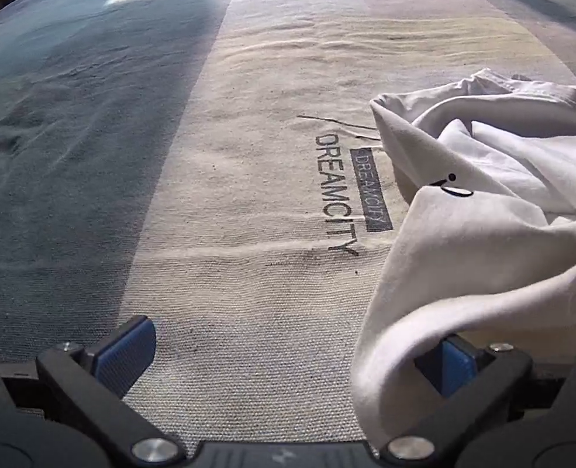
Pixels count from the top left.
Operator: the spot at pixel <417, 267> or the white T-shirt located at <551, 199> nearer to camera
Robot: spot at pixel <417, 267>
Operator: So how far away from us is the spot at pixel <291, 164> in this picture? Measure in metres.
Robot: 0.258
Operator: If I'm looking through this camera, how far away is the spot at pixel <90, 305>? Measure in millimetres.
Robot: 195
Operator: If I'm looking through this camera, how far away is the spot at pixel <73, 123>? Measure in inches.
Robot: 13.2
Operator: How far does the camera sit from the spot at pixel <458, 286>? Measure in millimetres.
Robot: 141
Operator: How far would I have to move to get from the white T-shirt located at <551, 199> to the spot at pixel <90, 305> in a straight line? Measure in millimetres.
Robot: 222
